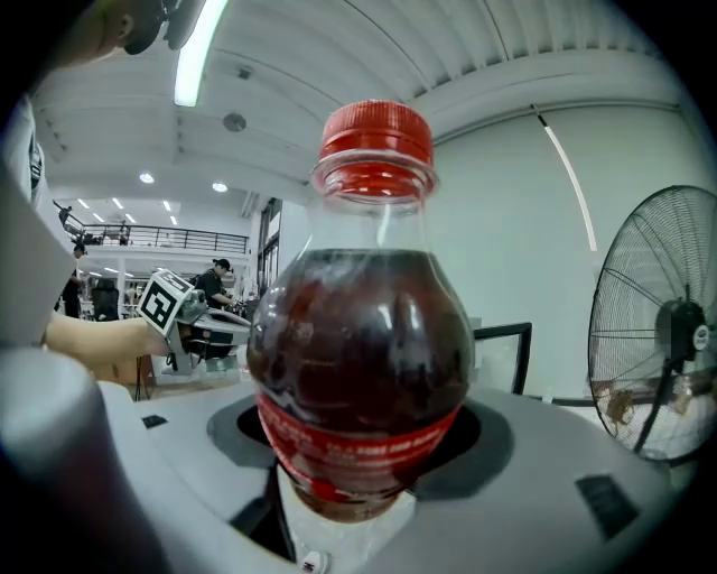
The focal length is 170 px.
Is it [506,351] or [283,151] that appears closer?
[506,351]

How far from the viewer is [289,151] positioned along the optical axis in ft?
5.350

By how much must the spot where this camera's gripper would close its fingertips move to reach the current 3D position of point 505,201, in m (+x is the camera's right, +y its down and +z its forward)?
(1.019, -0.651, 0.759)

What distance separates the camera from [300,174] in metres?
2.062

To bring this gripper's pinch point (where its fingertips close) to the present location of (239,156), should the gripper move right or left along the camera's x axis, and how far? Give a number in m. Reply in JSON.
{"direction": "left", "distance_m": 1.484}

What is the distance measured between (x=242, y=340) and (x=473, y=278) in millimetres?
1292

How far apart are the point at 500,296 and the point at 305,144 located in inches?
93.83

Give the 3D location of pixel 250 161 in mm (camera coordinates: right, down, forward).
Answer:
(-1400, -1643, 1673)

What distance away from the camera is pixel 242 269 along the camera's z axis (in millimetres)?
5869

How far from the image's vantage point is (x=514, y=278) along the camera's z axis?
2.800 feet

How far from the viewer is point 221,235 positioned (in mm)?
5307

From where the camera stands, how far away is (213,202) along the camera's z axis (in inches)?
185.61

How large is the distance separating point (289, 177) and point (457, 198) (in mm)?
2220

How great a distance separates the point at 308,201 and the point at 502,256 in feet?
8.424

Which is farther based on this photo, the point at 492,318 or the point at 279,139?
the point at 279,139

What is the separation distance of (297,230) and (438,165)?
88.58 inches

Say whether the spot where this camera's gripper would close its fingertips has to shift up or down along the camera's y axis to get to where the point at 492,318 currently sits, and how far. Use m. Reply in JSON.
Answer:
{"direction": "down", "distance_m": 0.152}

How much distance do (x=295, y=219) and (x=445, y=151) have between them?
2471 mm

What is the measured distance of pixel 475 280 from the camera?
104.0 centimetres

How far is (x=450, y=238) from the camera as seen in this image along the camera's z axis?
3.832ft

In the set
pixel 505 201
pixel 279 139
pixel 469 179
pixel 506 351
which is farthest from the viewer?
pixel 279 139

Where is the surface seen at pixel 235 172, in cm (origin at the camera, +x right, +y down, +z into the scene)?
(-160.7, -152.8, 167.2)

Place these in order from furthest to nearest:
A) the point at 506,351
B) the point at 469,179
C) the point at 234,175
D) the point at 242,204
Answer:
the point at 242,204
the point at 234,175
the point at 469,179
the point at 506,351

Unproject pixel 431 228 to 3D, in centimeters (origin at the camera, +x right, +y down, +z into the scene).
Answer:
(60.3, -49.4, 127.9)

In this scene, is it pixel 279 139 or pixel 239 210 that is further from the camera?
pixel 239 210

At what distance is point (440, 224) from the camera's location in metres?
1.221

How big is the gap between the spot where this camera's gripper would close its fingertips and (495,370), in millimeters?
707
